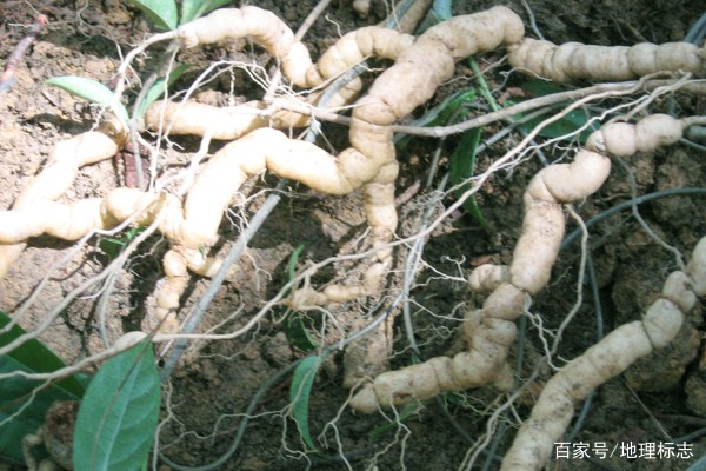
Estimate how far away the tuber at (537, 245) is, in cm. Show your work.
Edges: (351, 405), (683, 121)
Real size ≈ 19.2 cm
Size in the image = √((683 - 351)² + (405 - 121)²) = 437 px
Focal length ≈ 1210 px
Depth = focal length × real size / size in the image = 1210 × 19.2 / 437 = 53.2 cm
